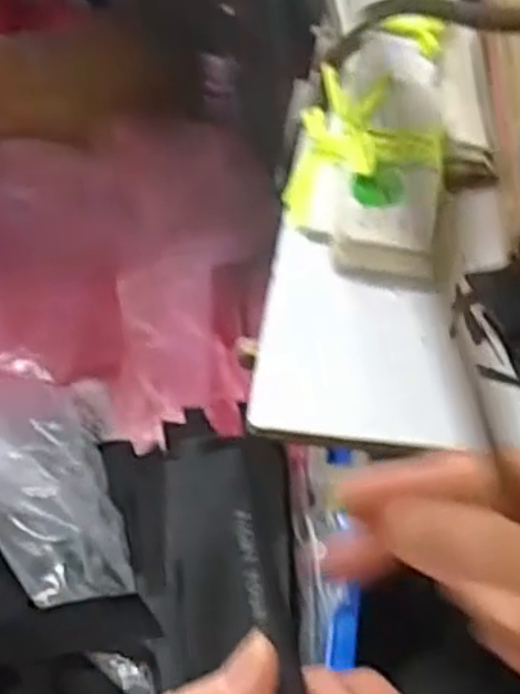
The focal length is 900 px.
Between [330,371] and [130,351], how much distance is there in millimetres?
411

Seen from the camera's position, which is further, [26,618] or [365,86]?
[26,618]

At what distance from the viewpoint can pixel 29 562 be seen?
0.737m

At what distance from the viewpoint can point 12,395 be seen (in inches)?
35.97

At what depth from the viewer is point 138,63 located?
2.777ft

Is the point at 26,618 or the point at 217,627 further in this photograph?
the point at 26,618

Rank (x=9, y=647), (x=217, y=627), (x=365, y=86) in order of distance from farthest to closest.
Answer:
(x=9, y=647)
(x=365, y=86)
(x=217, y=627)

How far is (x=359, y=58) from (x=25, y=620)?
0.490m

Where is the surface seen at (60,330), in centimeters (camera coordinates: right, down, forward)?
(-19.4, -1.5, 91.2)

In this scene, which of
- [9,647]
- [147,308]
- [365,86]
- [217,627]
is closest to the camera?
[217,627]

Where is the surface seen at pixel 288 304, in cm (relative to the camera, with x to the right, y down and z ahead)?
(1.7, -2.4, 51.9)

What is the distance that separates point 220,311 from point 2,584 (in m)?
0.282

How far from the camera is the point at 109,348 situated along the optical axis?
0.900m

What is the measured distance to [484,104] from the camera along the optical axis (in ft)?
1.978

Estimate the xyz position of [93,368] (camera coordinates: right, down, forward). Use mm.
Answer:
(-161, 22, 907)

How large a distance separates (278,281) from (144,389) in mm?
363

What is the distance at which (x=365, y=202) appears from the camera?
1.747 feet

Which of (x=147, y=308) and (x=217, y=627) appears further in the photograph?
(x=147, y=308)

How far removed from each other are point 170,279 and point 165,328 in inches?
1.74

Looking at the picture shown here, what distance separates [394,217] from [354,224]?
24 mm

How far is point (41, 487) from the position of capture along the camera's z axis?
75.9cm

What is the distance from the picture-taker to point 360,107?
0.549 m

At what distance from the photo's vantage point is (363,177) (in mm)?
537
